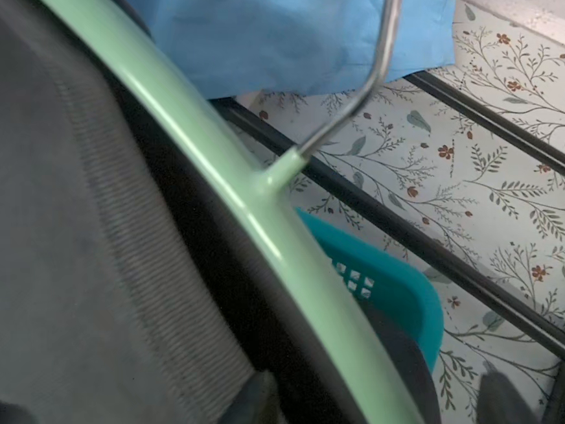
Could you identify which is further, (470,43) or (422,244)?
(470,43)

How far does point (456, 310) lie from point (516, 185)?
0.470ft

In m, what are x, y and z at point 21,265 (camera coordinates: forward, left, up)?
(0.144, 0.071, -0.012)

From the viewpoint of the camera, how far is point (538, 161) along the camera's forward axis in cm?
40.0

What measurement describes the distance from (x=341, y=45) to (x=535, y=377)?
1.122ft

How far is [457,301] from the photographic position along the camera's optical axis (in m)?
0.370

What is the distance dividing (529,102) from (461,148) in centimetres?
11.4

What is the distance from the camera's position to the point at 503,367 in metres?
0.345

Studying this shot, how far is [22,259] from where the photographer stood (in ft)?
0.470

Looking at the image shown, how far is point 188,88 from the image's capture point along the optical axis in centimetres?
8.9

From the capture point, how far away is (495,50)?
0.488 m

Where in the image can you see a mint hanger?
[233, 187]

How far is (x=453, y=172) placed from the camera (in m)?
0.423

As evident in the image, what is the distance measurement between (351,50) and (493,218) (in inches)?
8.67

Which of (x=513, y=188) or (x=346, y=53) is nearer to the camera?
(x=513, y=188)

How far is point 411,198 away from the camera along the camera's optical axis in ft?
1.365

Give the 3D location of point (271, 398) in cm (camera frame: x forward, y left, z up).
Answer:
(9.2, 0.1, -3.3)

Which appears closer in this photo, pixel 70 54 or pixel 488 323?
pixel 70 54
